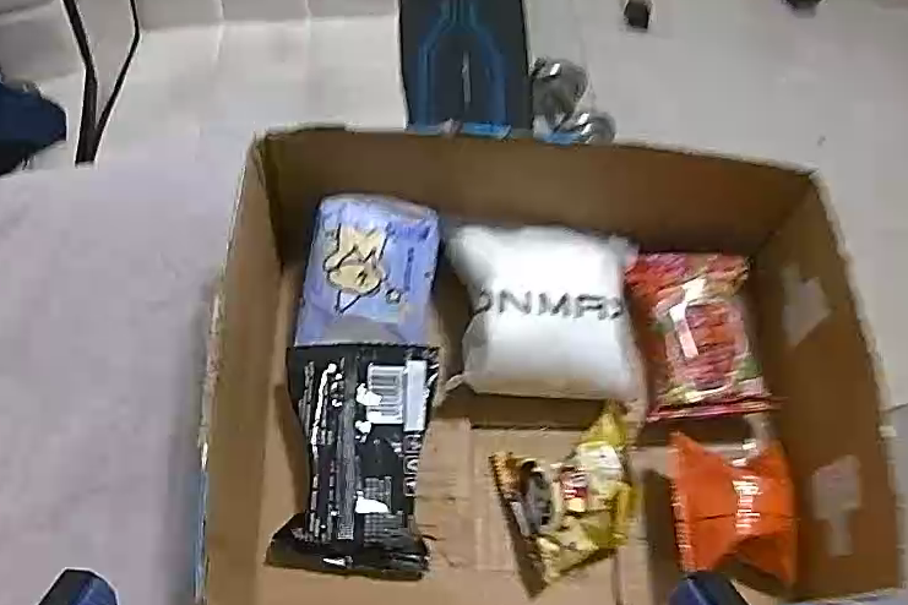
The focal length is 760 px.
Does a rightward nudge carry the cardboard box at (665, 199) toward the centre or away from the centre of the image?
Away from the centre
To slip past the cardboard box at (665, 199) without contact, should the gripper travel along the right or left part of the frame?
Left
